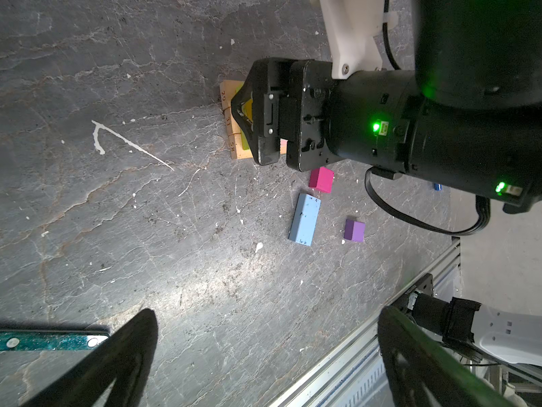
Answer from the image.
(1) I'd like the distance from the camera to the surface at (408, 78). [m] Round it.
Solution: The depth is 0.12 m.
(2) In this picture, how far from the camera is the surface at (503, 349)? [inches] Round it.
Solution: 14 in from the camera.
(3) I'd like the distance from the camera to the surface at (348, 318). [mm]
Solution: It's about 392 mm away.
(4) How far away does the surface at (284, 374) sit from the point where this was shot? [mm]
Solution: I'd estimate 317 mm.
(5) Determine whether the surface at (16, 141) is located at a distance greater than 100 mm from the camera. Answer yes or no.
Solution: Yes
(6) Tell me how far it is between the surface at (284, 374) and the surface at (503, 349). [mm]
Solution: 327 mm
